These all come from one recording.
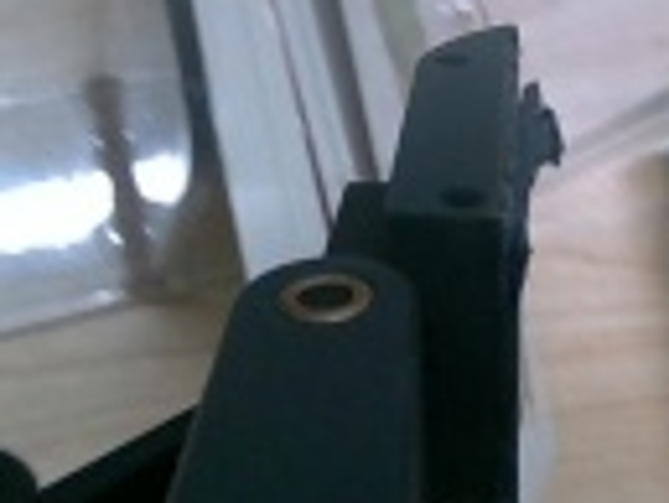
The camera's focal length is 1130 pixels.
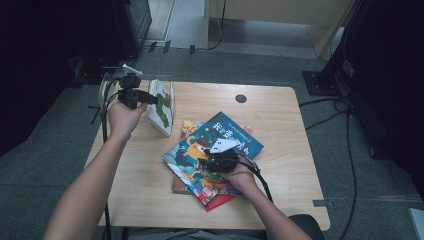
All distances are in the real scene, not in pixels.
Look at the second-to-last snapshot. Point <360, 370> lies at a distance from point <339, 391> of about 0.2 cm.
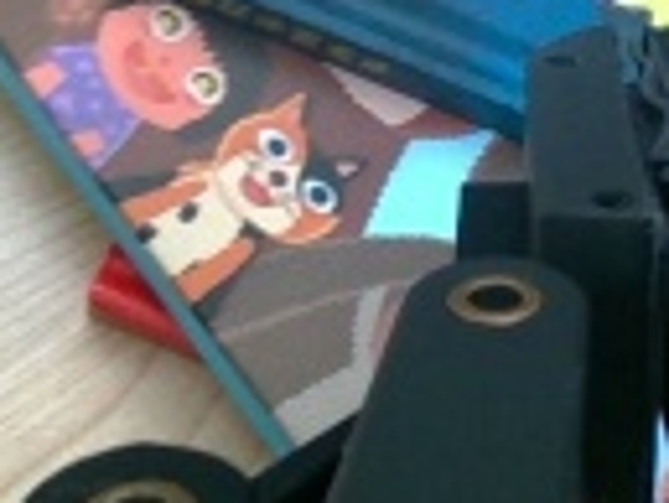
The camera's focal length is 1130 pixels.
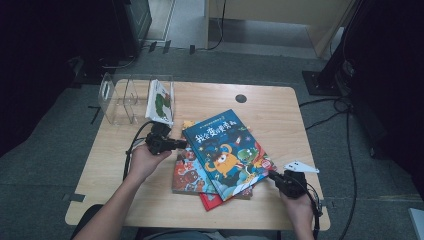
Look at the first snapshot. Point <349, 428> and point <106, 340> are 18.2 cm apart.
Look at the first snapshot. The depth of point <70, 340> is 24.0 cm.
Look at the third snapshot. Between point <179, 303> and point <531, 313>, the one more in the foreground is point <531, 313>.
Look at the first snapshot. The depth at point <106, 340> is 24.1 cm.
